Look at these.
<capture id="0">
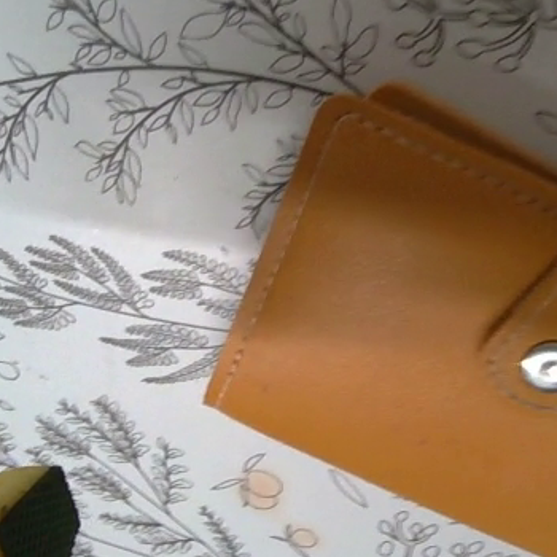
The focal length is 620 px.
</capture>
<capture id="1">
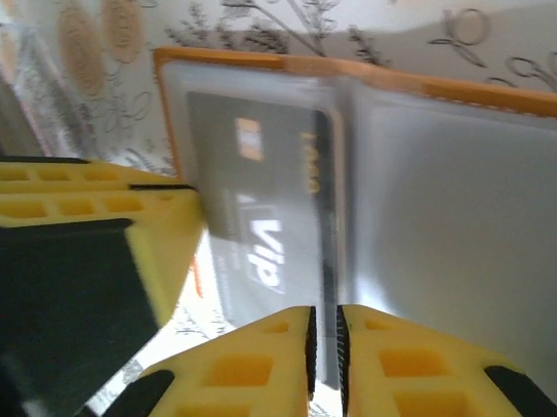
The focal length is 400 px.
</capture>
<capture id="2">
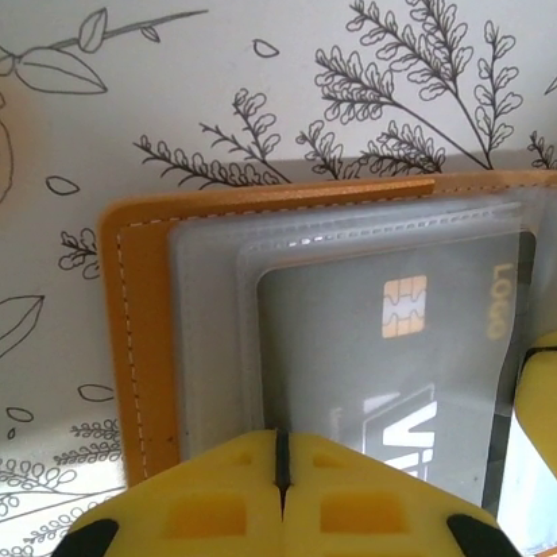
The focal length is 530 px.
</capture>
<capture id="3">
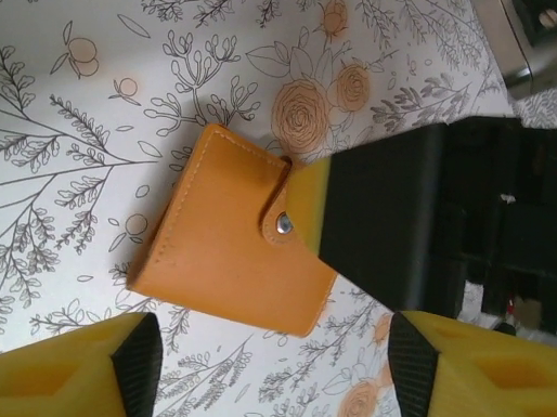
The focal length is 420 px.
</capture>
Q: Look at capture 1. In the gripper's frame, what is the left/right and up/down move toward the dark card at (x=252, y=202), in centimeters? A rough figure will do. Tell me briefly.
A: Shift it 2 cm left and 1 cm up.
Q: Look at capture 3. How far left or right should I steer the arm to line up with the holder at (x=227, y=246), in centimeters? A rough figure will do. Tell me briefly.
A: 2 cm left or so.
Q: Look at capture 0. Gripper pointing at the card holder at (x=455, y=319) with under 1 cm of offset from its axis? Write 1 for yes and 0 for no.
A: 0
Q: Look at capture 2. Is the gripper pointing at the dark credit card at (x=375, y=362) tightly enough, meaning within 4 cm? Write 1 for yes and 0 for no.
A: 1
